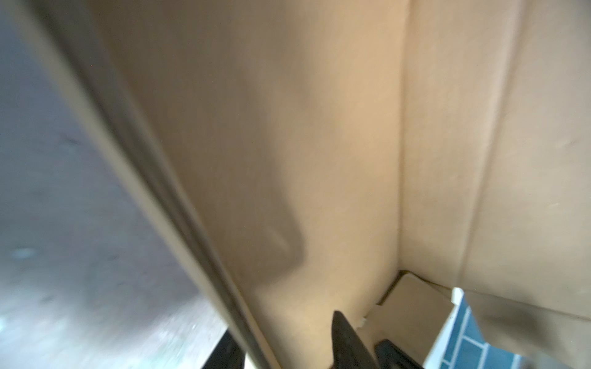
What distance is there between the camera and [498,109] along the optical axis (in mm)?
96

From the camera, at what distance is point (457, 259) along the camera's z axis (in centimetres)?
17.1

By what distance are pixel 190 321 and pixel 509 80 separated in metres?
0.179

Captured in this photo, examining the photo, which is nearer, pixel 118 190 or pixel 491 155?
pixel 118 190

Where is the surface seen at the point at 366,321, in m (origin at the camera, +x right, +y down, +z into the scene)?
(0.076, 0.107, 0.197)

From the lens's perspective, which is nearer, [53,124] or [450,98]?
[53,124]

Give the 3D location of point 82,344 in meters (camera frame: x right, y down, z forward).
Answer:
(-0.082, 0.054, 0.083)

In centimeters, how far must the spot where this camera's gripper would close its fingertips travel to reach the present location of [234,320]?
2.3

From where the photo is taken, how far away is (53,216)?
74mm

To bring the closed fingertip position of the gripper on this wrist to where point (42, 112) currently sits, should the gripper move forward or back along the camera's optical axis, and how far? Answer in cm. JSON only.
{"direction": "back", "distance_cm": 2.5}

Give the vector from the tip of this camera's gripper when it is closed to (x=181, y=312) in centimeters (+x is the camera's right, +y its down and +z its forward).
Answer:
(-5.2, 0.0, 0.9)

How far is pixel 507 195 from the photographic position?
114 mm

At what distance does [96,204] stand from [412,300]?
24.5 cm

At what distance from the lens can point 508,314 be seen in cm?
17.1

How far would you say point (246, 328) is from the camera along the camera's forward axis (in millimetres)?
102

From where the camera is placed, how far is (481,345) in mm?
441

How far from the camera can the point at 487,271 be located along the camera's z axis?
16.0cm

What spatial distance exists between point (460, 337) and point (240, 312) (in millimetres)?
602

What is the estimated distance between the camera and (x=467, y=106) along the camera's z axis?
10.2cm

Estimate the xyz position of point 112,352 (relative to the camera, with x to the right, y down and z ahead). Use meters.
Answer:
(-0.075, 0.060, 0.089)

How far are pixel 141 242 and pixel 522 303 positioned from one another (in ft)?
0.854

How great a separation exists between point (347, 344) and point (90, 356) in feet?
0.340

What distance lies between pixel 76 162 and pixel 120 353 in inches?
3.06

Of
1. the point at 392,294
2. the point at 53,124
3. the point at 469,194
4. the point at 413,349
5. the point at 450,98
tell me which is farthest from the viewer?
the point at 392,294

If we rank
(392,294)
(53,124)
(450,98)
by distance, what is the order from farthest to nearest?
(392,294) > (450,98) > (53,124)

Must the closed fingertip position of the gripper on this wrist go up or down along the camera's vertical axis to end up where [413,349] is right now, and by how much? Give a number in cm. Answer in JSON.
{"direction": "down", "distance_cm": 6.7}

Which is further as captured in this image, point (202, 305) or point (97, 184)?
point (202, 305)
